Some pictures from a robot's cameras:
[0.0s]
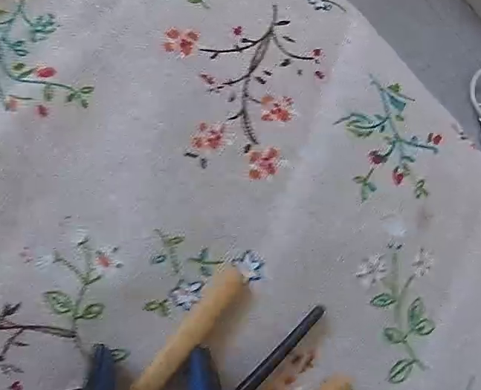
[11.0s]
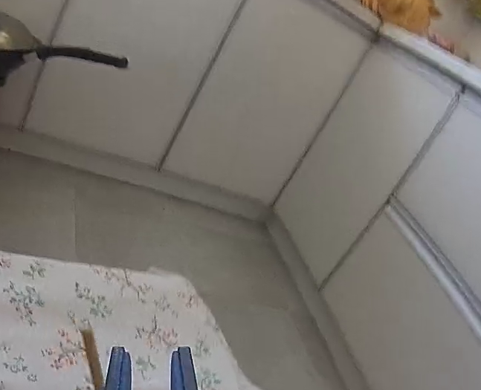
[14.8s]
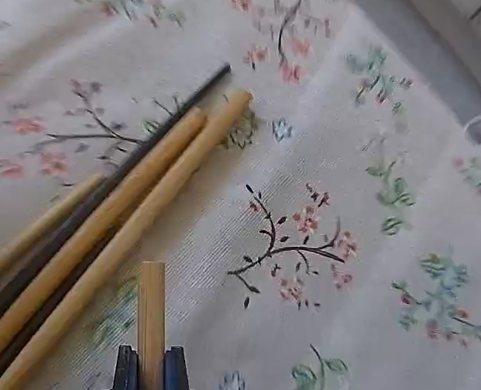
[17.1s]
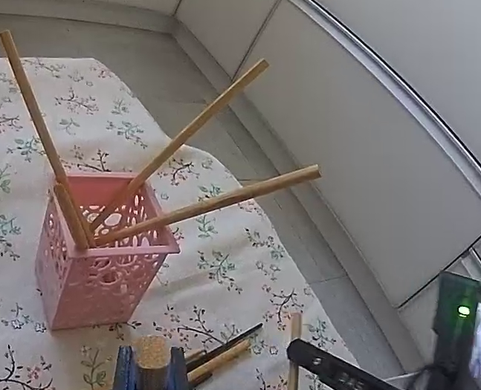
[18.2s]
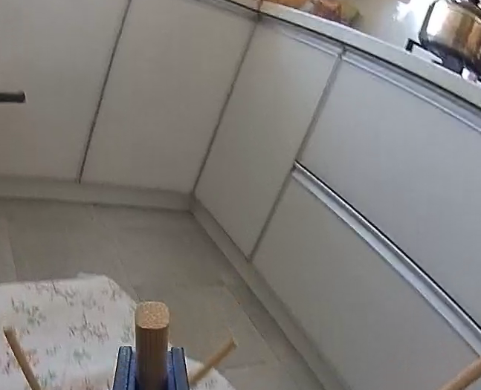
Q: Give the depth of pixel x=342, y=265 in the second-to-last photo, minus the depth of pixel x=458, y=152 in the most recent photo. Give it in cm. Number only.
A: 22.4
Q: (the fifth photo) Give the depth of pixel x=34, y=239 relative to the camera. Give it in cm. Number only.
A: 113.4
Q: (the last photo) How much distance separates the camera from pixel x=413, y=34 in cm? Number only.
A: 151.5
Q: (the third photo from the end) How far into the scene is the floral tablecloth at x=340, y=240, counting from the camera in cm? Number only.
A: 18.4
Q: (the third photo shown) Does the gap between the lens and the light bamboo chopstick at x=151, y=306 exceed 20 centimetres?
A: No.
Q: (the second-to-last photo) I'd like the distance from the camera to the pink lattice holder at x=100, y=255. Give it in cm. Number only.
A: 26.9
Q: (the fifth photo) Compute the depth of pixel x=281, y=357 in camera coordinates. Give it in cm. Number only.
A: 111.1
